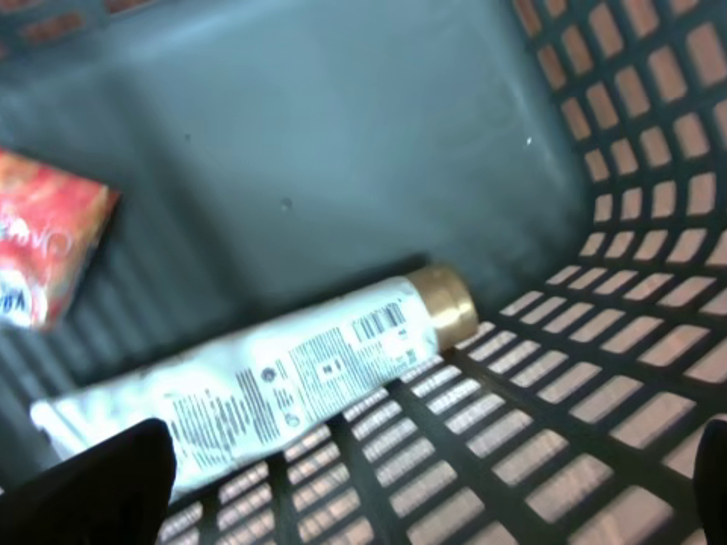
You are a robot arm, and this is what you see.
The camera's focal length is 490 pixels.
left/right shift for the basket at (x=629, y=152): 117 mm right
sideways alignment to the tube at (x=241, y=394): 90 mm left
the basket at (x=629, y=152) vertical alignment error from the gripper's centerline, hand camera: 10 mm up
